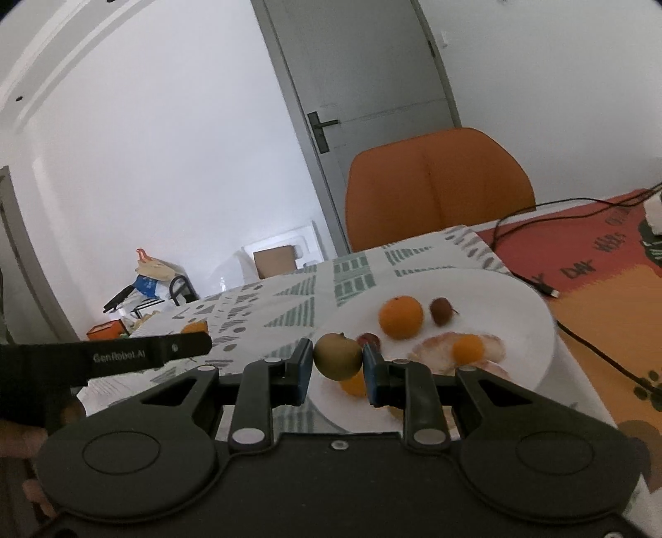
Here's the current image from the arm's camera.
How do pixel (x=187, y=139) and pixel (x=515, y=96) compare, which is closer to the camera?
pixel (x=515, y=96)
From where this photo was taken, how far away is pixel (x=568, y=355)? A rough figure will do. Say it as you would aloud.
eighteen centimetres
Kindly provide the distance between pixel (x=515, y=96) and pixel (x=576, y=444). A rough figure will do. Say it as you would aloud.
one hundred twenty-two centimetres
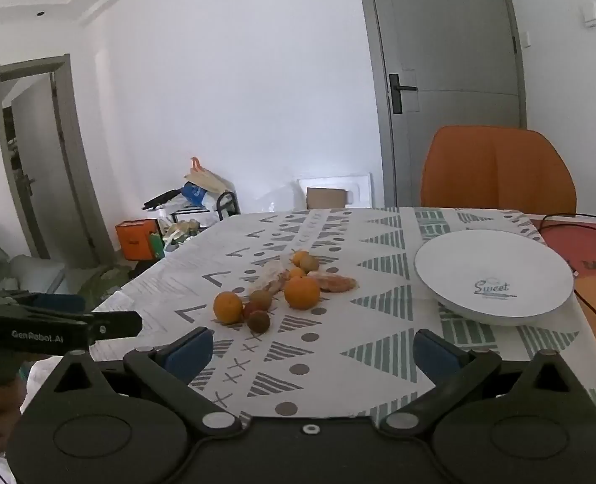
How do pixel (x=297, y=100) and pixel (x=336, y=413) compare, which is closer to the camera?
pixel (x=336, y=413)
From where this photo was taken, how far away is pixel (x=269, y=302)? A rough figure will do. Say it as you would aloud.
thirty-eight centimetres
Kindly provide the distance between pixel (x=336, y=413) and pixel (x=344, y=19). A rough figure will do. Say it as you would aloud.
one hundred eighty-nine centimetres
